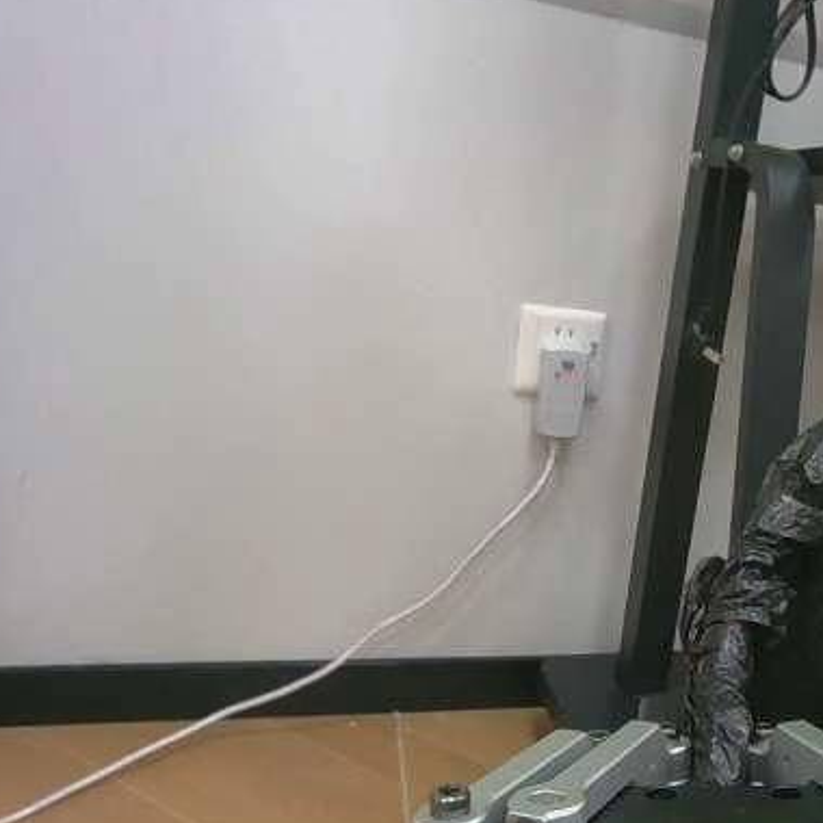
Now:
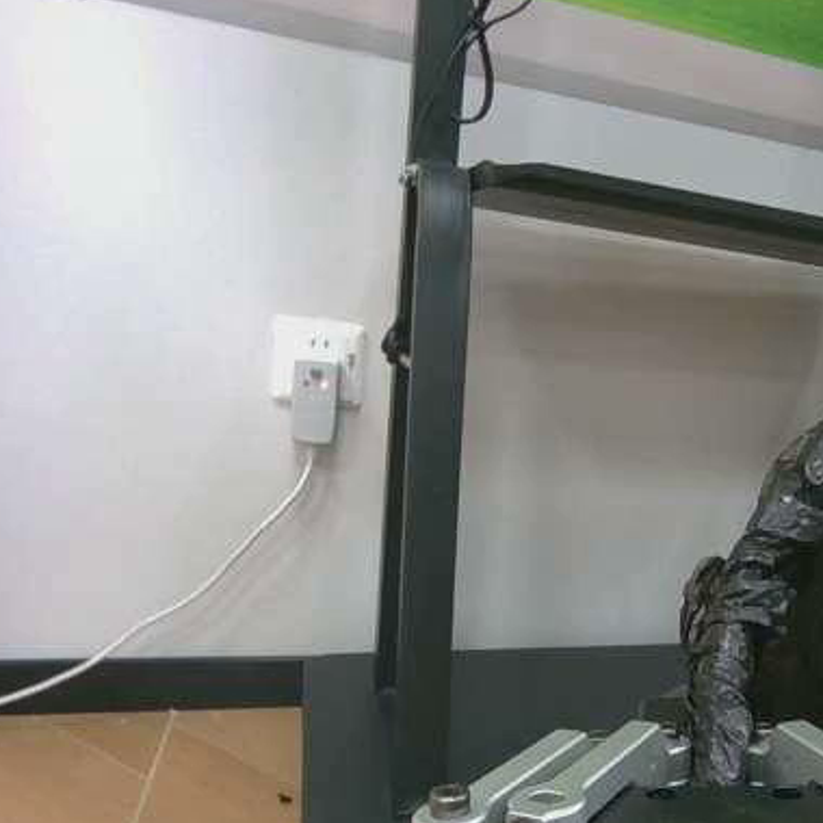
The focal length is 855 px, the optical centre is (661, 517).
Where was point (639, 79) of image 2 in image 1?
out of view
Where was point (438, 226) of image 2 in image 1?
[782, 214]
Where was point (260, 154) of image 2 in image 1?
[519, 131]
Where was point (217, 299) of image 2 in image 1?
[466, 286]
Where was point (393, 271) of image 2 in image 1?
[639, 256]
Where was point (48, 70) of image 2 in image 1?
[318, 42]
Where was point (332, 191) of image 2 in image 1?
[586, 170]
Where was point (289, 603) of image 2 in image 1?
[513, 602]
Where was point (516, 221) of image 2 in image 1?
hidden
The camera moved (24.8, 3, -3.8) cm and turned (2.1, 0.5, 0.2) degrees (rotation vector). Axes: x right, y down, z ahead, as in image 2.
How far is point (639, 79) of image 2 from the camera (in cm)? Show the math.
Same point in image 1: out of view, so can't triangulate
Depth ≈ 90.2 cm
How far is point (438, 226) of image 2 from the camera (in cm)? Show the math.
Same point in image 1: (782, 214)
Lens distortion: small
With the camera's turn undone = (782, 214) rotated by (-2.1, -0.5, -0.2) degrees = (772, 249)
Parallax in x = 772 - 438 = 334 px
Pixels from centre = 772 - 661 = 111 px
Depth = (focal length * move right - pixels from centre * move ahead) / parallax = (855 * 24.8 - 111 * (-3.8)) / 334 = (21204 - (-421.8)) / 334 = 21625.8 / 334 = 64.7 cm
